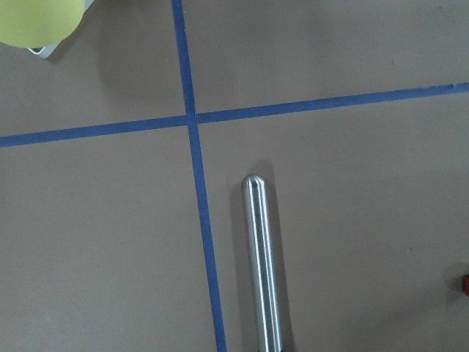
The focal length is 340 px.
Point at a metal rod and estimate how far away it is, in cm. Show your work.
Location: (256, 212)
Endpoints: (251, 265), (272, 262)
Span in the image = √((272 - 251)² + (265 - 262)²) = 21 px
Physical span ≈ 2.2 cm
Depth = focal length · physical span / span in the image = 340 · 2.2 / 21 = 35.6 cm
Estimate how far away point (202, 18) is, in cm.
32.3
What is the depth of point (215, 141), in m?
0.332
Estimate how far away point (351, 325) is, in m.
0.354
